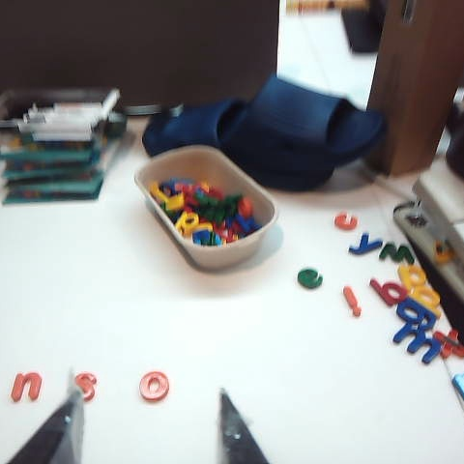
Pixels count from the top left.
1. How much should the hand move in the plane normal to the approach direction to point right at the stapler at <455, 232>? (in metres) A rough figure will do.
0.24 right / 0.13 down
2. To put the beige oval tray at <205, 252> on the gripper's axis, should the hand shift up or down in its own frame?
down
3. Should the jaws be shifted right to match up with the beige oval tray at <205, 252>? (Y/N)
Y
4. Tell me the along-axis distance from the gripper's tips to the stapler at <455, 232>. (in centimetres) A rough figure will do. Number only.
28
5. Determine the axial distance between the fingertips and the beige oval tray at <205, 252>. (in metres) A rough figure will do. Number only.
0.29
